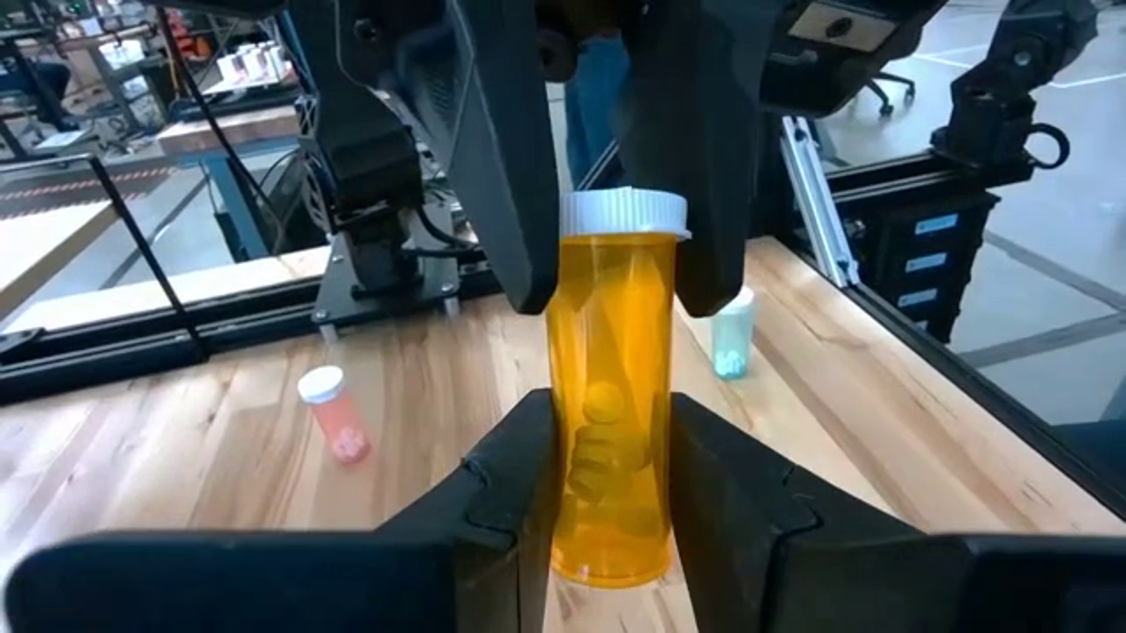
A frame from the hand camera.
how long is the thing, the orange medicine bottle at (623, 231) 6 centimeters
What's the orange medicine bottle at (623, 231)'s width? 2 centimeters
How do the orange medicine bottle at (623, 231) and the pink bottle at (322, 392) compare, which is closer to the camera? the orange medicine bottle
